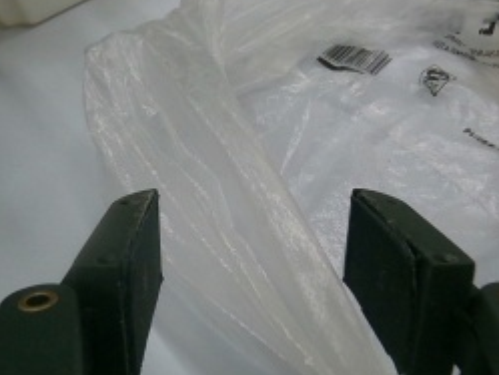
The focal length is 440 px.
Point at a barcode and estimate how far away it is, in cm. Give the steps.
Position in the image: (355, 61)
Edges: (322, 54), (387, 63)
Size in the image = √((387 − 322)² + (63 − 54)²) = 66 px
True size ≈ 3.7 cm
Depth = focal length × true size / size in the image = 440 × 3.7 / 66 = 24.7 cm
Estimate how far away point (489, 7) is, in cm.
22.5
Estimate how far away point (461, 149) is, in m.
0.20
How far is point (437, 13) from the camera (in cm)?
24.5
